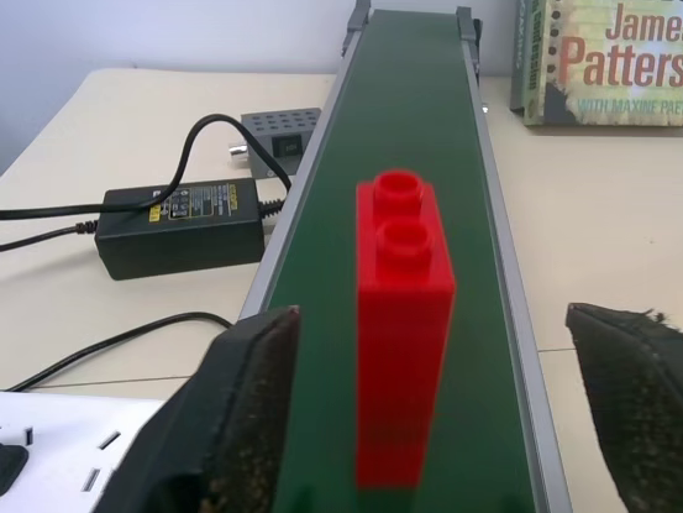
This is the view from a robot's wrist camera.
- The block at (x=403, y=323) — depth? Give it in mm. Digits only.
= 86
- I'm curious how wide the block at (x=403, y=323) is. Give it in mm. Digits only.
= 16
